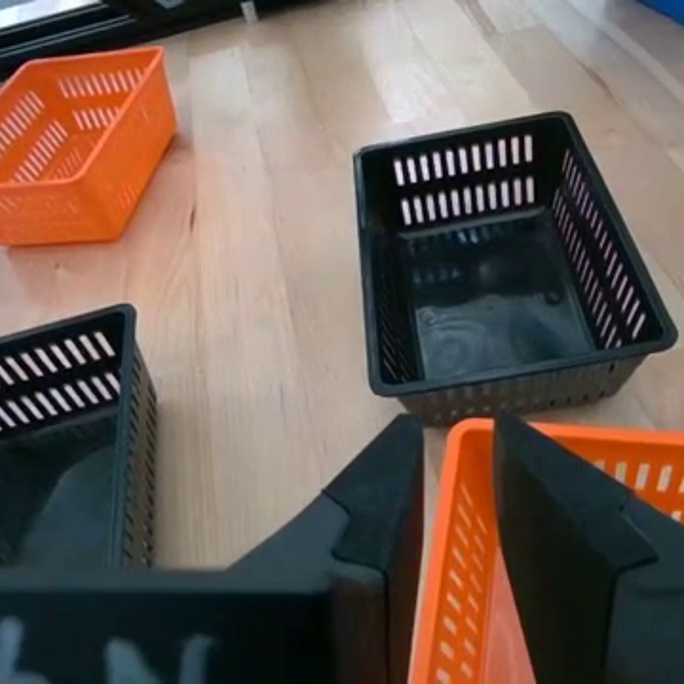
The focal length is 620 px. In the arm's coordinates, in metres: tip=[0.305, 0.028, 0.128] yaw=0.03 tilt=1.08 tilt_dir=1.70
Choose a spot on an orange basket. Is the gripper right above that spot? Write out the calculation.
Orange basket: at (54, 200)
Going straight down, the gripper lands at: (509, 647)
Offset right in the image ≈ -0.234 m
Offset up in the image ≈ 0.238 m
Image right, in the arm's axes = (cos(yaw), sin(yaw)) = (cos(0.03), sin(0.03)) = (1.000, 0.030)
Image up, in the arm's axes = (-sin(yaw), cos(yaw)) = (-0.030, 1.000)
Move = offset right · image right + offset up · image up = -0.234 · (1.000, 0.030) + 0.238 · (-0.030, 1.000) = (-0.241, 0.231) m
New position = tip + move = (0.305, 0.028) + (-0.241, 0.231) = (0.064, 0.259) m
Distance to move = √((-0.241)² + 0.231²) = 0.334 m
Lined up (within 0.02 m)? 0.334 ≥ 0.02, so no
